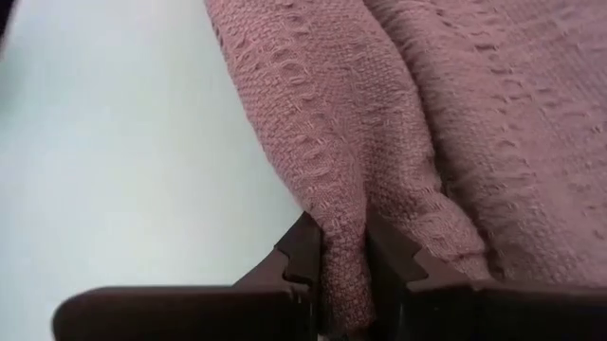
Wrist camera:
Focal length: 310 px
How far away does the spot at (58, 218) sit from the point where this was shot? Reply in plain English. Somewhere near 18.3 cm.
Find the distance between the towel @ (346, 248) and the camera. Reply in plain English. Close to 8.9 cm.
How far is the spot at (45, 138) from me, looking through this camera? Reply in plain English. Roughly 20.4 cm from the viewpoint.
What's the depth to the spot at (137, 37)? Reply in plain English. Its depth is about 19.2 cm.
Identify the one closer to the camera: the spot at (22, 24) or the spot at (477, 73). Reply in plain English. Pretty sure it's the spot at (477, 73).
